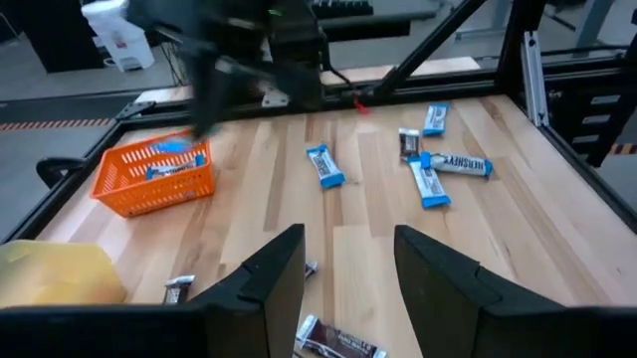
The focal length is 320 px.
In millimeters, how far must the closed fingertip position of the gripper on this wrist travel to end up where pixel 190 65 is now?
234

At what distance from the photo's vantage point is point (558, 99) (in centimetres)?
57.7

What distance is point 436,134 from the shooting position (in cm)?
50.7

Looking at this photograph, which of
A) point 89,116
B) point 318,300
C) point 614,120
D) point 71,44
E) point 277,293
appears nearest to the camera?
point 277,293

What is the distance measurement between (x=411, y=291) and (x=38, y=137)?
10.945 feet

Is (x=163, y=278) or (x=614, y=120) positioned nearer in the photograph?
(x=163, y=278)

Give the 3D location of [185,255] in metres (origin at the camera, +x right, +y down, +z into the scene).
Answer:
(-0.161, 0.087, 0.381)

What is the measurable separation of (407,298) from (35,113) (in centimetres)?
386.5

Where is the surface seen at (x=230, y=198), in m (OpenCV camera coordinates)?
(-0.126, 0.023, 0.448)

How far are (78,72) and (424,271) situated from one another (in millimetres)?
4666

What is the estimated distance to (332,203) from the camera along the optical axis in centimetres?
41.9

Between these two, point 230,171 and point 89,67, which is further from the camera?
point 89,67

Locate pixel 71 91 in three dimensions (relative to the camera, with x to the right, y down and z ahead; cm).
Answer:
(-249.1, -89.9, 317.6)

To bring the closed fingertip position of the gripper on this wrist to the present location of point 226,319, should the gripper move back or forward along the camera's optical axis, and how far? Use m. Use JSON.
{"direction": "back", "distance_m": 0.070}

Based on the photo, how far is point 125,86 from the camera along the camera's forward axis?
10.297ft

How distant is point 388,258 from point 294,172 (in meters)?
0.196

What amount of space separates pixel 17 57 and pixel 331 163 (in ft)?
18.244

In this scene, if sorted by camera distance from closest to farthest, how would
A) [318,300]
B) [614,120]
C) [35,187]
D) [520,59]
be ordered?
[318,300], [520,59], [614,120], [35,187]

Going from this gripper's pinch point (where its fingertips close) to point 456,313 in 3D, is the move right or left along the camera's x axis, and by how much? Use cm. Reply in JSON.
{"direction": "right", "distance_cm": 1.8}

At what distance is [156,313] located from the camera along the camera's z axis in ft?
0.115

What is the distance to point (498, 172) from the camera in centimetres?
42.7

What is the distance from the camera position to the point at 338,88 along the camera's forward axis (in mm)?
617

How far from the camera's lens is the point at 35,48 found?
347.1cm

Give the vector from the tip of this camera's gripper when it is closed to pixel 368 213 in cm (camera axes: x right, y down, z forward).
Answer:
(4.9, 1.9, 29.0)

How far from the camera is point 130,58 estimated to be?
3.481 m

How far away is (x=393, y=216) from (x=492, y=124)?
256 millimetres

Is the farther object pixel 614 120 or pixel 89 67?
pixel 89 67
